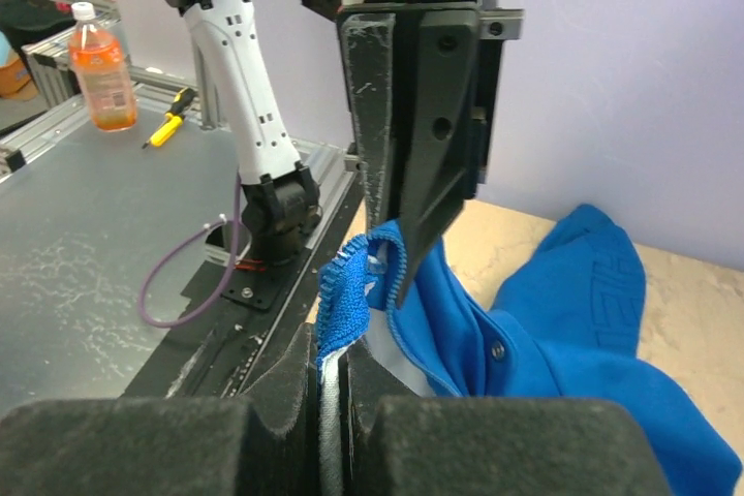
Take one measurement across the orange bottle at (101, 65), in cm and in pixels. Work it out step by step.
Real span ≈ 9.6 cm
Edge pixels: (74, 74), (124, 59)
Span in the image = √((124 - 74)² + (74 - 59)²) = 52 px
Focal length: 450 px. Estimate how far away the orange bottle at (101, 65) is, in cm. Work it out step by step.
Depth = focal length × real span / span in the image = 450 × 9.6 / 52 = 83.1 cm
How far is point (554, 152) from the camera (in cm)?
71.3
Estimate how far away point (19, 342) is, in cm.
55.9
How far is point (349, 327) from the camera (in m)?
0.125
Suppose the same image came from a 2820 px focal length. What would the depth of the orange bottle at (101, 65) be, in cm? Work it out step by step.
Depth = focal length × real span / span in the image = 2820 × 9.6 / 52 = 520.6 cm
